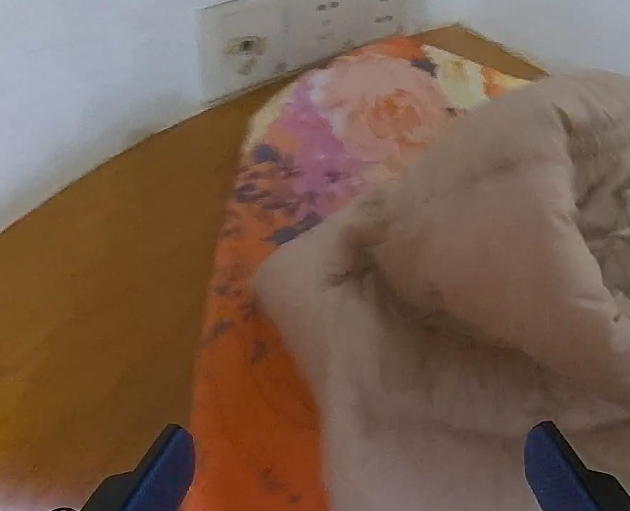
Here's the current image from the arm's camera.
the point at x=320, y=26 vs the point at x=67, y=354 nearer:
the point at x=67, y=354
straight-line distance the point at x=320, y=26 to the point at x=138, y=38:
18.1 cm
less depth (the point at x=138, y=38 vs the point at x=439, y=54):
the point at x=138, y=38
Euclidean distance the point at x=439, y=54 to the point at x=513, y=56:
20.4 cm
the point at x=385, y=149 distance to camera:
29.9 cm
